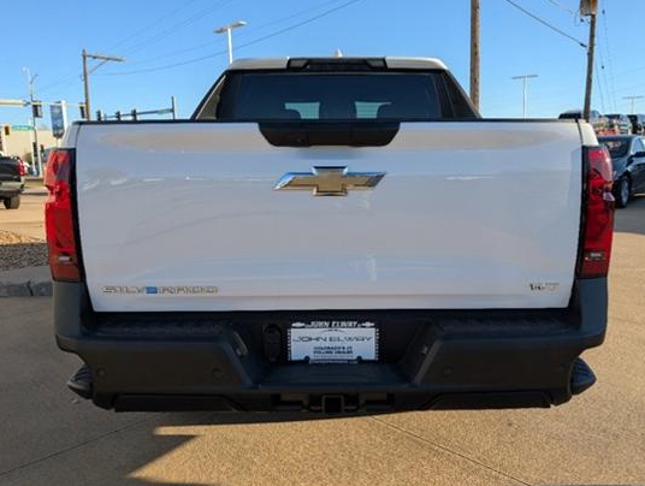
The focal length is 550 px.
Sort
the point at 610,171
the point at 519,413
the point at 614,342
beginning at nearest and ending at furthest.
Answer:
the point at 610,171, the point at 519,413, the point at 614,342

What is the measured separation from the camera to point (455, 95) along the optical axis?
150 inches

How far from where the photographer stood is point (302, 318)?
2.39 metres

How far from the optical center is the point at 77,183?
7.38 ft

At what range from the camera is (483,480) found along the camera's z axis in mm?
2733

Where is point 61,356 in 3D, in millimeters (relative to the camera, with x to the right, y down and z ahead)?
(-2091, 912, 4519)

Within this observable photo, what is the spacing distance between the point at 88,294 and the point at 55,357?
8.34ft

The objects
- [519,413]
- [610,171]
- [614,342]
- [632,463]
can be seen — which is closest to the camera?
[610,171]

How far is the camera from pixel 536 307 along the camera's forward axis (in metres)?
2.32

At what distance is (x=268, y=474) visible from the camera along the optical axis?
2848 millimetres

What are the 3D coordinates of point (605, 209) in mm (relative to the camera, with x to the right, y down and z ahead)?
(1181, -138, 2227)

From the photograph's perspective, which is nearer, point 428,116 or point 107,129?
point 107,129

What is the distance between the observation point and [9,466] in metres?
3.04

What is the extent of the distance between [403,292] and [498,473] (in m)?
1.20

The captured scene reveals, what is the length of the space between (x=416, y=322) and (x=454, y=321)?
0.16 m

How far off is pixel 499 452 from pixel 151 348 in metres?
1.94

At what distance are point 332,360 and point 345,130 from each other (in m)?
1.00

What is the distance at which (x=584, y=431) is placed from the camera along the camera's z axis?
315 centimetres

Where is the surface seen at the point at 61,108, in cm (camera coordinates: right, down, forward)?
(-2237, -1156, 4775)

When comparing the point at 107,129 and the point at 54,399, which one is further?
the point at 54,399

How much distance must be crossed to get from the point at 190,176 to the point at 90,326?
0.77 metres

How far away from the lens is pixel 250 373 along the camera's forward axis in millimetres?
2308

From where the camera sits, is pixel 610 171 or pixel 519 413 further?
pixel 519 413
